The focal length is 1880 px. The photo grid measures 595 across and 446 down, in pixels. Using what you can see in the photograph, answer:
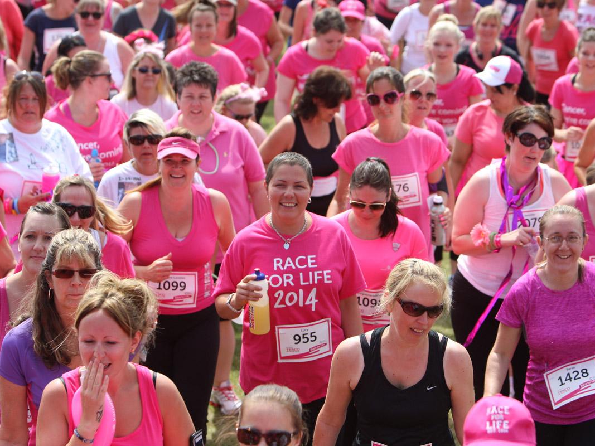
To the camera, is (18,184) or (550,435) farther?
(18,184)

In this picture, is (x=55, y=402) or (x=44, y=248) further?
(x=44, y=248)

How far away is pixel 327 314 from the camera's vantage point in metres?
9.03

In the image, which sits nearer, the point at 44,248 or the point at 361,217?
the point at 44,248

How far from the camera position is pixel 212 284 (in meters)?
10.6

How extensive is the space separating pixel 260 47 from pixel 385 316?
31.5ft

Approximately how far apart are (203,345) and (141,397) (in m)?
3.33

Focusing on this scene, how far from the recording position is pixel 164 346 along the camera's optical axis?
10.2 meters

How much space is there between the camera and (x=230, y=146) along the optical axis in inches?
486

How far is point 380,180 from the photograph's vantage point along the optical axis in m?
9.74

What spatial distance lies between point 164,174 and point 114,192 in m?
1.36

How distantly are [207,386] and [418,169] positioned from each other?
2489mm

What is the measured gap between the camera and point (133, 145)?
11485mm

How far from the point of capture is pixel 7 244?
10032 mm

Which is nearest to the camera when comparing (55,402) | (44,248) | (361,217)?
(55,402)

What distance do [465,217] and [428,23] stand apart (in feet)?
33.9

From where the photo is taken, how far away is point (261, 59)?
19344 mm

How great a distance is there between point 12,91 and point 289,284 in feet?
12.1

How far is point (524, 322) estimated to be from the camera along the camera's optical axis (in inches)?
348

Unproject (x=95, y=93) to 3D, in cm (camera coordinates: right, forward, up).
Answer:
(-149, 1385, 95)

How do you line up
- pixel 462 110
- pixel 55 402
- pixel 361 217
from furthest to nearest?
pixel 462 110, pixel 361 217, pixel 55 402

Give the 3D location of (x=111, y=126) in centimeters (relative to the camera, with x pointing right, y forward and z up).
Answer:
(-135, 1370, 70)

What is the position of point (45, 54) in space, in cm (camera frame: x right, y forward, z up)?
(-259, 1935, 173)
